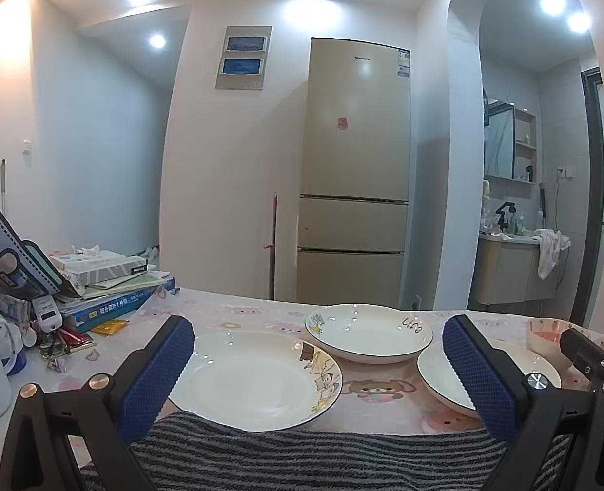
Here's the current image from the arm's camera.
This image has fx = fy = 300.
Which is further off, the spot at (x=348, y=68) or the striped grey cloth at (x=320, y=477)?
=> The spot at (x=348, y=68).
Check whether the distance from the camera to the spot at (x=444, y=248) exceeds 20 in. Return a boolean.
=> True
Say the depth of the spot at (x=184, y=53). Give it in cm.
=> 166.8 cm.
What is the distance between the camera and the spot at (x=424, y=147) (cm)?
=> 171.9 cm.
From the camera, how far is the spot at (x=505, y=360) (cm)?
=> 6.9 cm.
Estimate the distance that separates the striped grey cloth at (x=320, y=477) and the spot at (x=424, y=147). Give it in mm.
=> 1907 mm.
